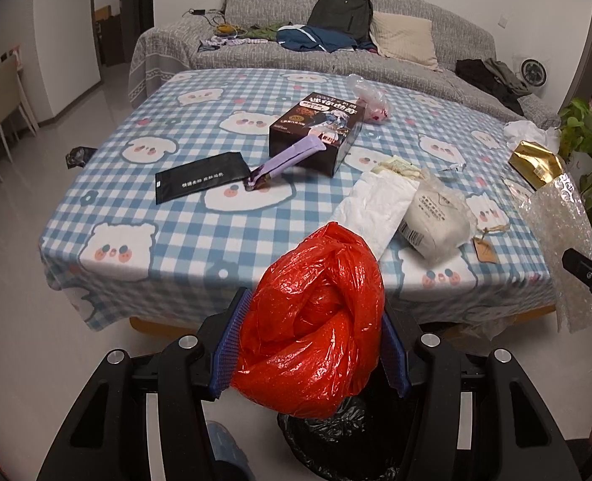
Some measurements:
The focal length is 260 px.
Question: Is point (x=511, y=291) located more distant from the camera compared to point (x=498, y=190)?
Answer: No.

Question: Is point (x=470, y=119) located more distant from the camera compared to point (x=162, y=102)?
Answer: Yes.

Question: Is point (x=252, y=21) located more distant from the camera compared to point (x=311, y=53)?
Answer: Yes.

